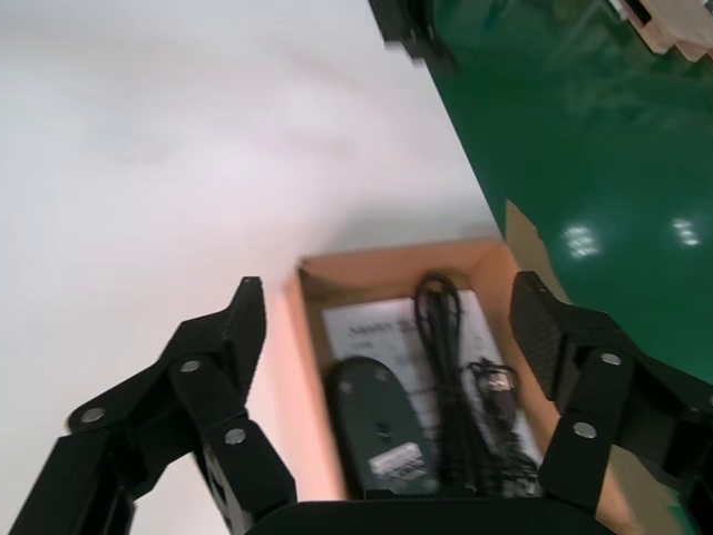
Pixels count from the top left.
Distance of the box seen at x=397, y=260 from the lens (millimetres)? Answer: 377 millimetres
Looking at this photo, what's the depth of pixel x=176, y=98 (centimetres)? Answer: 42.3 centimetres
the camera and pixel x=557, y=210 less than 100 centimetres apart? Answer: No
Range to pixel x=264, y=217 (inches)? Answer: 15.8 inches
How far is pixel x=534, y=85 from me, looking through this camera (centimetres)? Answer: 221.7 centimetres
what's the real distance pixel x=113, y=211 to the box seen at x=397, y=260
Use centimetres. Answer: 21.2 centimetres
